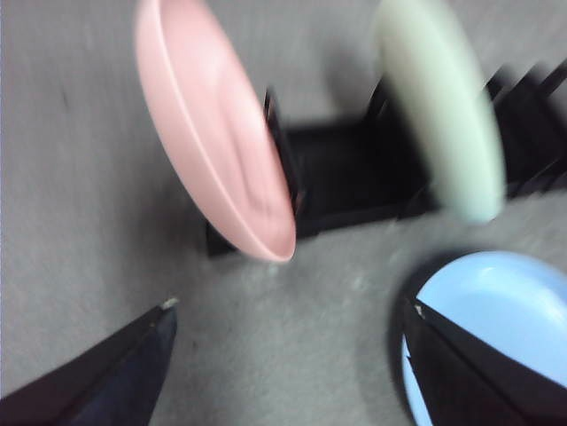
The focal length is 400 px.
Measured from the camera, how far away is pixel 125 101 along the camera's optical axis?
39.1 centimetres

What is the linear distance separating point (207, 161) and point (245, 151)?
0.13 meters

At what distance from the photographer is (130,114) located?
386 mm

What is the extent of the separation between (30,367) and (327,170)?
0.934ft

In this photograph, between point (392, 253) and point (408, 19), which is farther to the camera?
point (392, 253)

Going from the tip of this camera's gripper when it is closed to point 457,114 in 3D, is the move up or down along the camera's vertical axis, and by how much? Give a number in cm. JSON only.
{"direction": "up", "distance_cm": 8.5}

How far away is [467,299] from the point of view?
1.174ft

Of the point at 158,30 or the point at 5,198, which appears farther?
the point at 5,198

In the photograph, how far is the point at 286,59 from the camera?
453 mm

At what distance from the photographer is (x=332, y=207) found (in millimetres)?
370

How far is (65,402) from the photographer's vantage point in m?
0.07

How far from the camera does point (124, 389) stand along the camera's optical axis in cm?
9.2

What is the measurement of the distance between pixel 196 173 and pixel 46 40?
0.34 metres

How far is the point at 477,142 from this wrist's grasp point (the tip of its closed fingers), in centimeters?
16.8

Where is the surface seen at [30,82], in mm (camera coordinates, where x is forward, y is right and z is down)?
(383, -246, -124)

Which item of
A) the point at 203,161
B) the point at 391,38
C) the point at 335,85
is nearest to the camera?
the point at 203,161

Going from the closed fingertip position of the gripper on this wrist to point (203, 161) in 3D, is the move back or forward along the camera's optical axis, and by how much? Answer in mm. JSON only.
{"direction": "forward", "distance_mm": 62}

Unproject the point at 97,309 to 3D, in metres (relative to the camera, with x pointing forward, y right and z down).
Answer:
(0.308, -0.146, 0.073)

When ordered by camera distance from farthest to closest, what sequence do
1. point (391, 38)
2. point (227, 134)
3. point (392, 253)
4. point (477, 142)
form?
point (392, 253)
point (227, 134)
point (391, 38)
point (477, 142)

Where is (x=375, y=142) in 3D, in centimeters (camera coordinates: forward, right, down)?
(39.9, 8.4, -7.0)

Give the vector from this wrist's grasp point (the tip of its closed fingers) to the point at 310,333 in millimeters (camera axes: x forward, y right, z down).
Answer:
(205, 15, 68)

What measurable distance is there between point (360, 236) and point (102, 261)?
0.727 feet

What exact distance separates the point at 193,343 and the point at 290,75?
0.29 meters

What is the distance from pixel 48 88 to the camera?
383mm

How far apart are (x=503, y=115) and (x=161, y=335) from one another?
40.8 centimetres

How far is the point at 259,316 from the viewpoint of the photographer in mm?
327

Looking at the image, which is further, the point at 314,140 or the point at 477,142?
the point at 314,140
